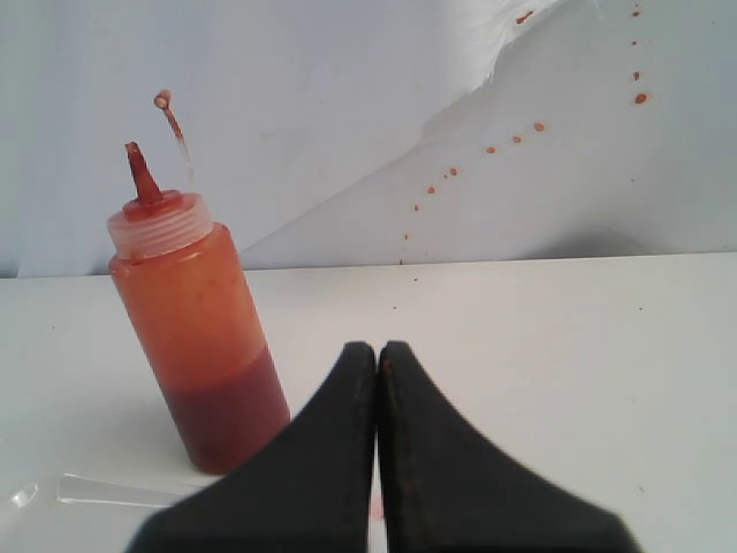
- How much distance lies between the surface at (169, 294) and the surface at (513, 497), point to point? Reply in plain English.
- From the surface at (169, 294) to the surface at (513, 497) it is 11.0 inches.
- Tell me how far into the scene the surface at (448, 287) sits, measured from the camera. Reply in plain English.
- The estimated depth of the surface at (448, 287) from the camera is 20.8 inches.
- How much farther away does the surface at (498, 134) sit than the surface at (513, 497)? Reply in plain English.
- Subtracting the depth of the surface at (513, 497) from that of the surface at (498, 134) gives 17.4 inches.
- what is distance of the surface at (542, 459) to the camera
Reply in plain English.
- Relative to the camera, the surface at (542, 459) sits at a depth of 12.7 inches.
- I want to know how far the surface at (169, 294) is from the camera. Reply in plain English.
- The surface at (169, 294) is at a depth of 12.3 inches.
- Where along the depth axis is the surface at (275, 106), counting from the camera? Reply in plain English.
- The camera is separated from the surface at (275, 106) by 21.3 inches.
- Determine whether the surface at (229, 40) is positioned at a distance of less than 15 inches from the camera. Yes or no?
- No.
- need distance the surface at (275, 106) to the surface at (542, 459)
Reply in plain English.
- The Euclidean distance from the surface at (275, 106) to the surface at (542, 459) measures 15.1 inches.
